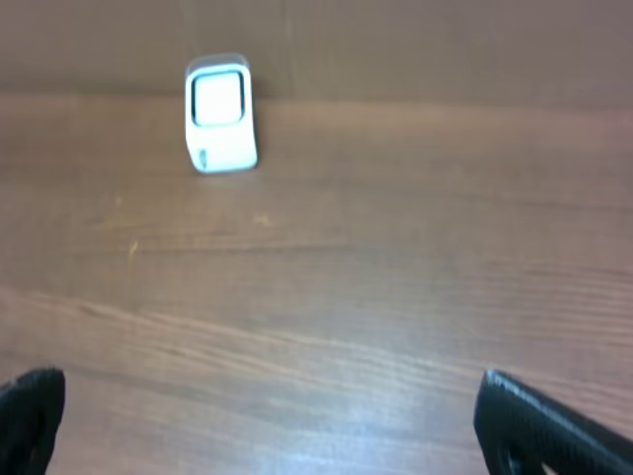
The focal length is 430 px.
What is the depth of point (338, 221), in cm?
52.4
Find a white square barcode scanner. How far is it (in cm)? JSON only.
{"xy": [219, 87], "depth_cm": 57.2}
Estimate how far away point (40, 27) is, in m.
0.680
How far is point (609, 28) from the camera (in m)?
0.488
